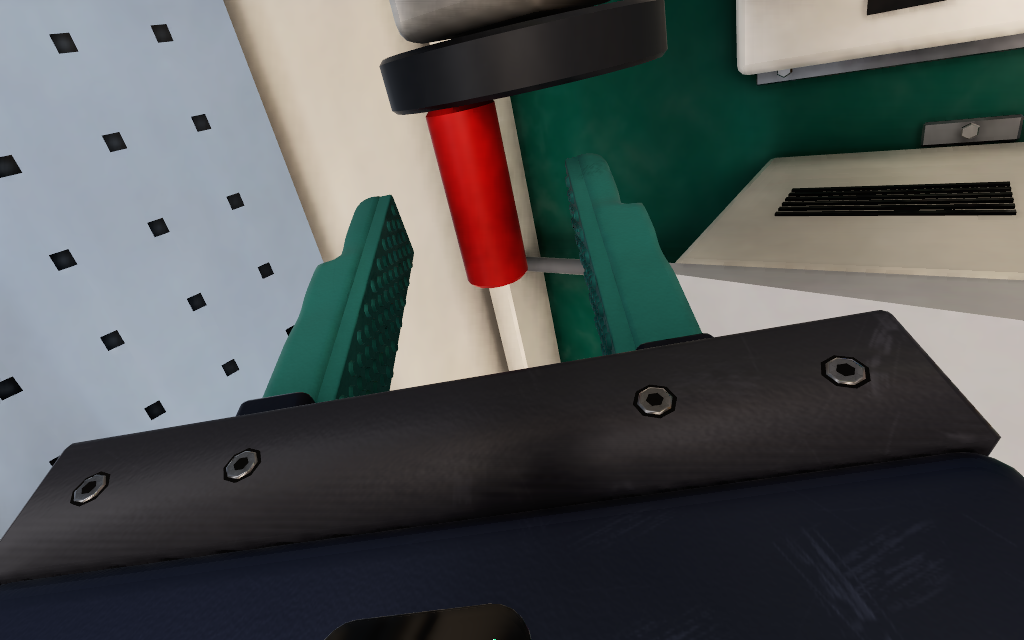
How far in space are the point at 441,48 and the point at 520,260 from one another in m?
0.056

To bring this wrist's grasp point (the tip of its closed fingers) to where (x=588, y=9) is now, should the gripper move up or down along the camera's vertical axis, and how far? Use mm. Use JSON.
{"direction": "up", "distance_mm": 37}

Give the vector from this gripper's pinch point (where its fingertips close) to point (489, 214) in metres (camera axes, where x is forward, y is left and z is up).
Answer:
(-0.010, -0.002, -0.004)

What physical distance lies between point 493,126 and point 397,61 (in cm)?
2.8

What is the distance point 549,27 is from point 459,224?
0.052 metres

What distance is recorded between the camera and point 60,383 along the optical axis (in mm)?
290

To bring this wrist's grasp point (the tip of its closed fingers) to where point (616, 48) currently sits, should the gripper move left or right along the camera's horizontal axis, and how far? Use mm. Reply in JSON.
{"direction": "right", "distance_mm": 31}

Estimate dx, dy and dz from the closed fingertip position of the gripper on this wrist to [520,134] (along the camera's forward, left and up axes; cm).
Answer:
(39.9, -1.6, 16.0)

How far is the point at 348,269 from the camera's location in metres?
0.118

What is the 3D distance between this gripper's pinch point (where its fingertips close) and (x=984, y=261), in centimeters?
20.9

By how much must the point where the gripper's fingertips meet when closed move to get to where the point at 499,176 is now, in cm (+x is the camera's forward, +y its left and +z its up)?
(-1.2, -0.4, 0.6)

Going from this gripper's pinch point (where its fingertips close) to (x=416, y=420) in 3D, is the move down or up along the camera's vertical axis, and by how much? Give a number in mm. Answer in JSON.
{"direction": "down", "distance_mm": 44}

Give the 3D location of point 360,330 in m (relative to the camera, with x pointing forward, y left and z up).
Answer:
(0.106, 0.030, -0.002)

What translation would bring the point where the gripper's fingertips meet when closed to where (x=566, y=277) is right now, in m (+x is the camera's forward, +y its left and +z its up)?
(0.453, -0.069, 0.017)

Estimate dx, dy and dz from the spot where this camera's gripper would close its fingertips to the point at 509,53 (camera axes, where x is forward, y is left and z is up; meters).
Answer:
(-0.032, -0.007, 0.027)

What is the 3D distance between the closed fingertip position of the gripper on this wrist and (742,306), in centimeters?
15.2

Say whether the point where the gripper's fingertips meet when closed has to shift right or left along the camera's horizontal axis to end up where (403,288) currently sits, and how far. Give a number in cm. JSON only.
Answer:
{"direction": "left", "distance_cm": 2.1}

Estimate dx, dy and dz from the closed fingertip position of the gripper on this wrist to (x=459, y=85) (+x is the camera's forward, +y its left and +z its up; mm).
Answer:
(-26, 5, 23)

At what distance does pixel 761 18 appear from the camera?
0.365 metres

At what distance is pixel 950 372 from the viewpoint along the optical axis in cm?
19.8
